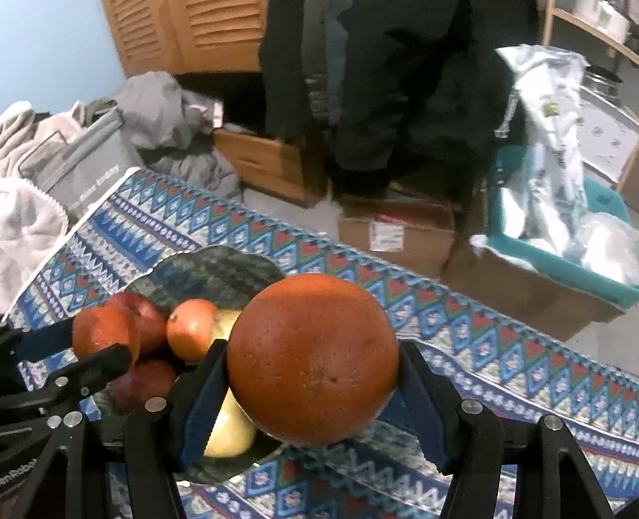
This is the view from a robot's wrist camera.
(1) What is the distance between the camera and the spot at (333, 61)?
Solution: Approx. 41.6 centimetres.
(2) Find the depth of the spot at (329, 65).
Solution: Approx. 42.5 centimetres.
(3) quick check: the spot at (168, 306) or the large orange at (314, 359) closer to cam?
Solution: The large orange at (314, 359).
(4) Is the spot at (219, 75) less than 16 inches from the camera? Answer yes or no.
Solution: No.
